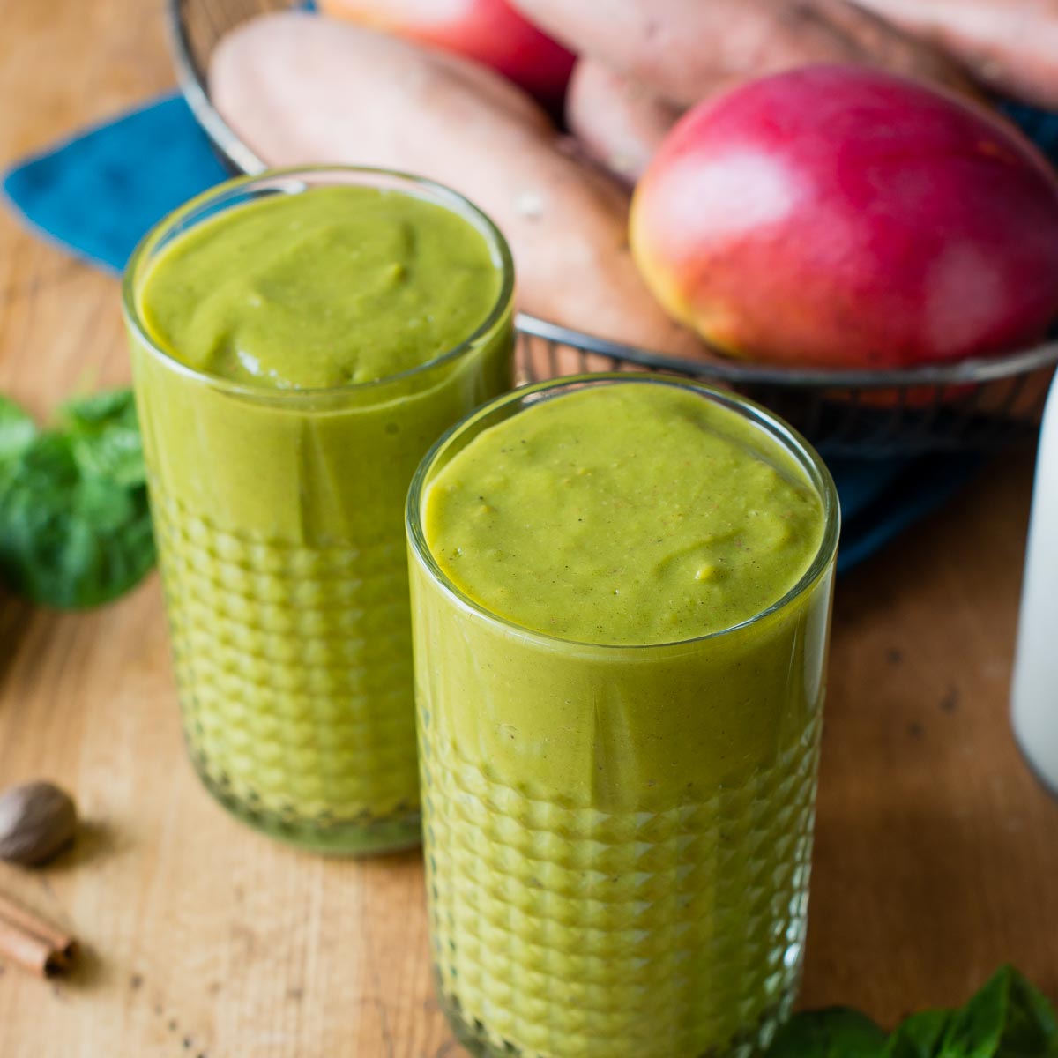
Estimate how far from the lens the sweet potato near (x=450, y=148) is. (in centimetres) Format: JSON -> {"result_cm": 57.6}
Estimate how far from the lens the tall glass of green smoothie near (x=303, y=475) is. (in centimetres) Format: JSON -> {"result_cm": 42.8}
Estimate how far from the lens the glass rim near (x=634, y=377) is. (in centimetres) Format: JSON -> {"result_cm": 41.7}
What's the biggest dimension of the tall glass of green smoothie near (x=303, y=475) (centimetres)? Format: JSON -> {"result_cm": 13.3}
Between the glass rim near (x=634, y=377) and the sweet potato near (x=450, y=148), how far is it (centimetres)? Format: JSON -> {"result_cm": 17.8}
